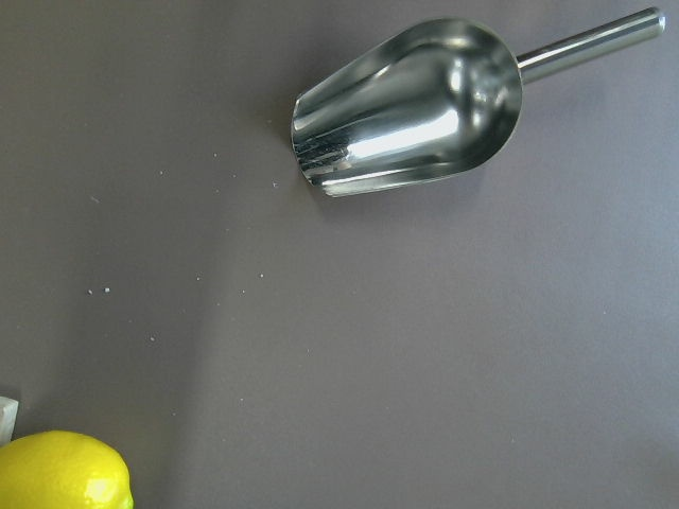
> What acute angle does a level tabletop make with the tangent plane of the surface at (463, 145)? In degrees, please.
13 degrees.
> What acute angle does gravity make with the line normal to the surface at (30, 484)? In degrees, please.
33 degrees.
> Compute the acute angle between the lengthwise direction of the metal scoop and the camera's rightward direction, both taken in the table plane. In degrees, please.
25 degrees.
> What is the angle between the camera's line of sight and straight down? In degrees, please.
6 degrees.
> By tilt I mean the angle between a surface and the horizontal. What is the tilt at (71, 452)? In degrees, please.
67 degrees.
